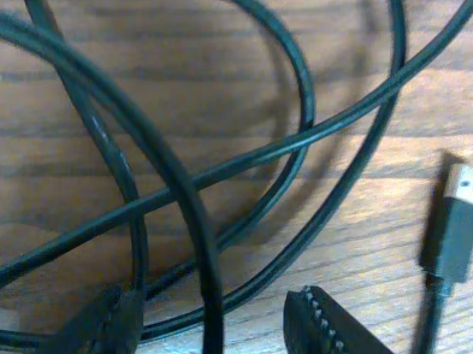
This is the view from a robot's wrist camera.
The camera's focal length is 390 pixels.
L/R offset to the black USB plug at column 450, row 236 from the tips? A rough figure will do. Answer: Right: 81 mm.
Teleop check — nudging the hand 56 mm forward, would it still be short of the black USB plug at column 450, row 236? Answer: No.
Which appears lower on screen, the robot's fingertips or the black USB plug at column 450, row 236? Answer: The robot's fingertips.
